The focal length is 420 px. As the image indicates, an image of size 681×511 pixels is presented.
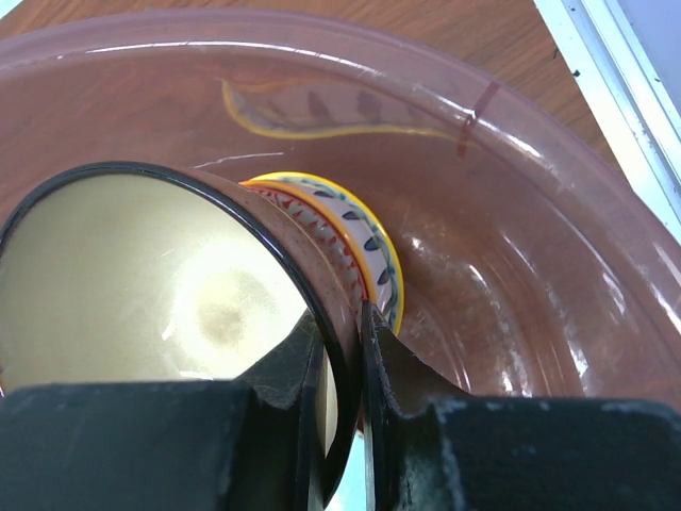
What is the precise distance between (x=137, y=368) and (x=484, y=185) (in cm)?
19.8

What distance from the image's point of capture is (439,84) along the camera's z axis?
0.329 ft

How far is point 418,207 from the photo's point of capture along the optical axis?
0.25 metres

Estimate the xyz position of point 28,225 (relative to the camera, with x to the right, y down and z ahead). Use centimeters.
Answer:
(-10.4, -1.2, 13.3)

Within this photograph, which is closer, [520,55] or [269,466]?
[269,466]

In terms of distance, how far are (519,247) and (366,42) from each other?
17.2 centimetres

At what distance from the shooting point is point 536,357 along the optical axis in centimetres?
24.3

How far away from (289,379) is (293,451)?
2.2 cm

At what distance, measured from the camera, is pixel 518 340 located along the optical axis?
0.805 feet

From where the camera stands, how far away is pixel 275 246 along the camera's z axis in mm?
109

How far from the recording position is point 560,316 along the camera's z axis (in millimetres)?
238

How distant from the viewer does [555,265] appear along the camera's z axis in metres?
0.23

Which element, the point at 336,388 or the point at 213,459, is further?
the point at 336,388

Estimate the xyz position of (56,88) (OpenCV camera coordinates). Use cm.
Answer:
(-10.3, -6.1, 14.5)

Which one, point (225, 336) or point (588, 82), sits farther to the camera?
point (588, 82)

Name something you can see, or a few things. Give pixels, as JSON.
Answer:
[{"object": "clear pink-tinted plastic bin", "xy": [511, 212]}]

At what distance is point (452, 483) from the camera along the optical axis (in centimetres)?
3.5

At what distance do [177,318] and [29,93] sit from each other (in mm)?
100
